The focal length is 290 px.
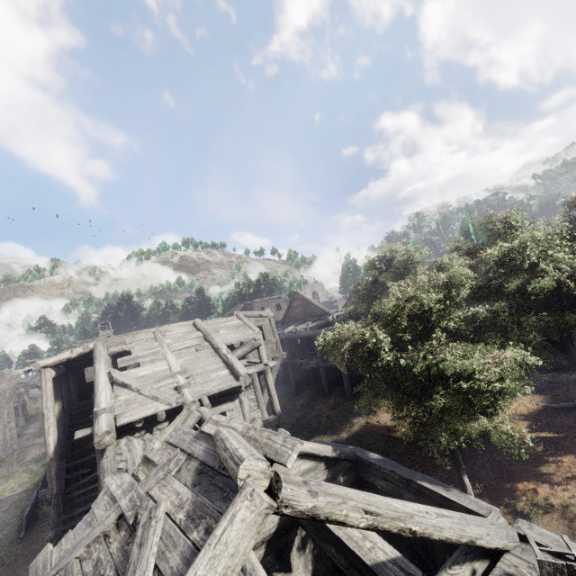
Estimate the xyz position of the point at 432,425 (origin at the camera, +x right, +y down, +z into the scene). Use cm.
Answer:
(377, 358, 751)

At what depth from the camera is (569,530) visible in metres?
7.74

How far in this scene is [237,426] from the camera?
4.95 m

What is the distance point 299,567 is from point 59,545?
610 centimetres

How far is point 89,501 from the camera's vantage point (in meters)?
19.4

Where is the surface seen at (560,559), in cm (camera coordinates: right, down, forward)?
(455, 453, 481)

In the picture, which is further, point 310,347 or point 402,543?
point 310,347

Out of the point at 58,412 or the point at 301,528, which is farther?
the point at 58,412

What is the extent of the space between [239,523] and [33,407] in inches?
2701

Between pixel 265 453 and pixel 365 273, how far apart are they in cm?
4132

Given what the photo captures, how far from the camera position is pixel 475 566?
4961mm

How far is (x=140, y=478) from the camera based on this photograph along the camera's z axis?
18.3ft

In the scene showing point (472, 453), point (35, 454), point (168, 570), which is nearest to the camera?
point (168, 570)

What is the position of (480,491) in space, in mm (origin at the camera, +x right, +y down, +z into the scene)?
(6484, 6879, 9719)

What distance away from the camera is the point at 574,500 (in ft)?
27.3

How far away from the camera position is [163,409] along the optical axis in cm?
964

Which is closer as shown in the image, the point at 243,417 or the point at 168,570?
the point at 168,570

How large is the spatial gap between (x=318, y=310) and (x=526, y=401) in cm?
1540

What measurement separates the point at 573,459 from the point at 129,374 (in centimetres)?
1607

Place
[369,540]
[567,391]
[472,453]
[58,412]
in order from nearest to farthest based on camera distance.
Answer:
1. [369,540]
2. [472,453]
3. [567,391]
4. [58,412]

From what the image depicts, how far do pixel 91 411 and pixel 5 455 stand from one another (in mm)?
28463

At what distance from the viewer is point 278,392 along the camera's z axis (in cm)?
2819

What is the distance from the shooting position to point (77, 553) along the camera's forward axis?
468 centimetres
